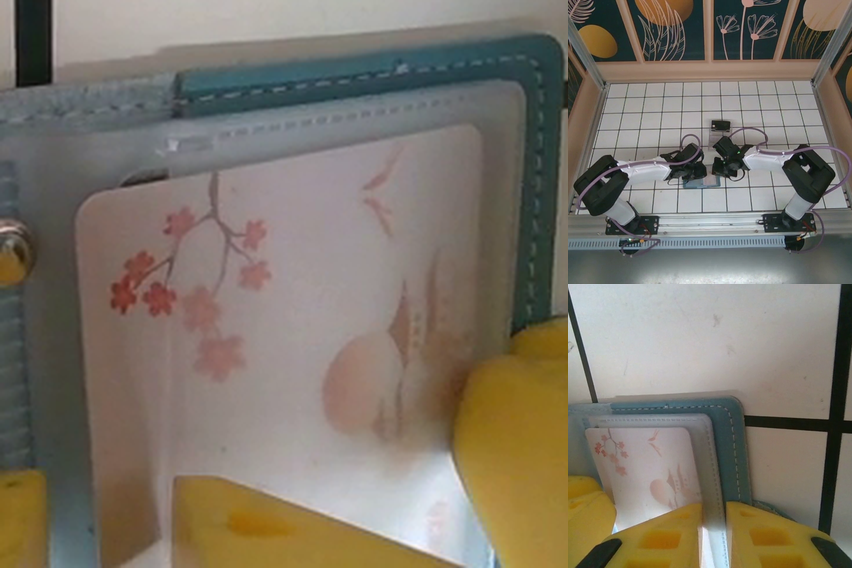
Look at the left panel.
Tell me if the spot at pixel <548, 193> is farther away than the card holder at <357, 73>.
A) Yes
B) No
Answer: A
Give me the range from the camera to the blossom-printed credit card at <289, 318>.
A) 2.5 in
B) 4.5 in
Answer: B
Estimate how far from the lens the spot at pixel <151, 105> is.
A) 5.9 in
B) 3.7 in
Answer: B
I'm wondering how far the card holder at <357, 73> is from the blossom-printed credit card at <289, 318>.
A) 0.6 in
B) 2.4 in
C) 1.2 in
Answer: C
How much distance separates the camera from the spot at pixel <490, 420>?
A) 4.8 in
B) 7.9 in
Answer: A
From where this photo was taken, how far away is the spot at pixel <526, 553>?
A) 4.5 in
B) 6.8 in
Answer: A
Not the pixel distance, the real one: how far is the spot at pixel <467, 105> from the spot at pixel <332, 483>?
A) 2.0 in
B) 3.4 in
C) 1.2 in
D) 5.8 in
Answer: A
